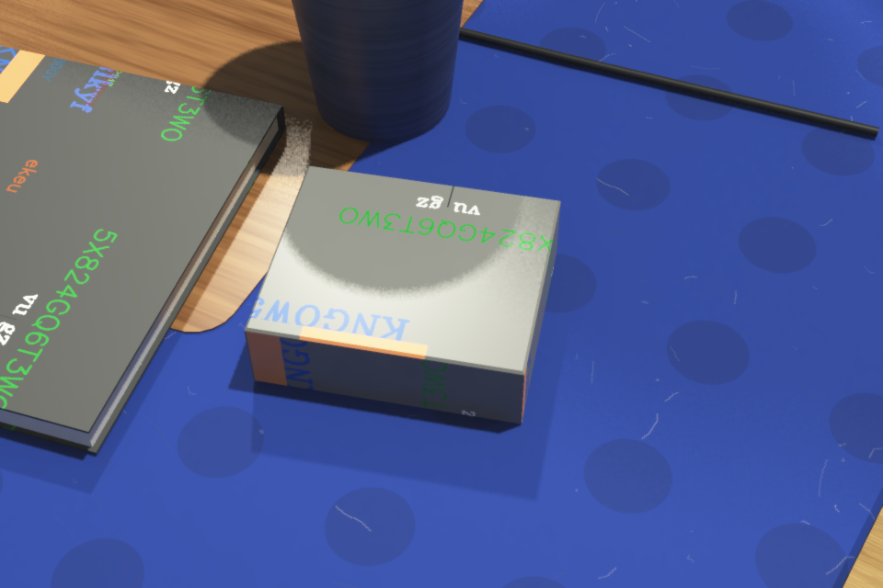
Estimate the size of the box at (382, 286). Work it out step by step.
Physical size: about 8.6 cm
Endpoints: (269, 268), (544, 313)
Apparent size = sqrt((544 - 269)^2 + (313 - 268)^2) = 279 px
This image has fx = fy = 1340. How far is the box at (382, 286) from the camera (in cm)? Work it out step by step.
Depth = focal length * physical size / apparent size = 1340 * 8.6 / 279 = 41.3 cm
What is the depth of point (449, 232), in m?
0.424
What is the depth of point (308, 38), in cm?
46.1
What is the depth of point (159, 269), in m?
0.432
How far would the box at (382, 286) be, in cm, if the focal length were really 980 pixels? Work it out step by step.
Depth = focal length * physical size / apparent size = 980 * 8.6 / 279 = 30.2 cm
